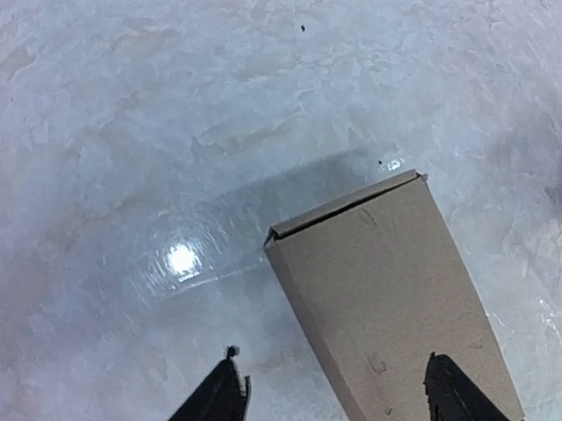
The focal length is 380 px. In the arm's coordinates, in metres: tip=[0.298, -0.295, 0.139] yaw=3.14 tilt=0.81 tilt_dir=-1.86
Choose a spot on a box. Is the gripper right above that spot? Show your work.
Box: at (367, 265)
Spot straight below the gripper: (273, 338)
Gap right in the picture ≈ 0.041 m
Gap up in the picture ≈ 0.040 m
Picture right, in the arm's axes = (cos(yaw), sin(yaw)) = (cos(3.14), sin(3.14)) = (-1.000, 0.002)
Picture up, in the arm's axes = (-sin(yaw), cos(yaw)) = (-0.002, -1.000)
Move = gap right × picture right + gap up × picture up = 0.041 × (-1.000, 0.002) + 0.040 × (-0.002, -1.000) = (-0.041, -0.040) m
Goal = tip + move = (0.298, -0.295) + (-0.041, -0.040) = (0.257, -0.335) m
Distance to move = √((-0.041)² + (-0.040)²) = 0.057 m
Lined up (within 0.02 m)? 0.057 ≥ 0.02, so no
